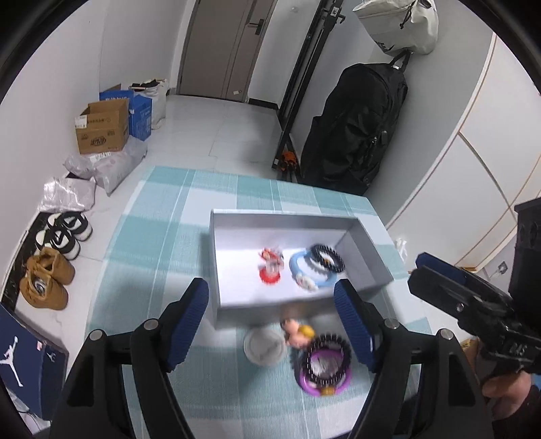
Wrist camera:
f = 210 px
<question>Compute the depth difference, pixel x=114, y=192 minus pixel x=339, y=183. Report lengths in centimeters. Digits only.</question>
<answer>21.6</answer>
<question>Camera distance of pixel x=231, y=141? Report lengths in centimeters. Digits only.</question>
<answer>134.1</answer>
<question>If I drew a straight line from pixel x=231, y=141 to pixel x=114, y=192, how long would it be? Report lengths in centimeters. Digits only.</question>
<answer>86.2</answer>
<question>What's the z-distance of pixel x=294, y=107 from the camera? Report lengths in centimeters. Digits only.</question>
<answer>93.2</answer>
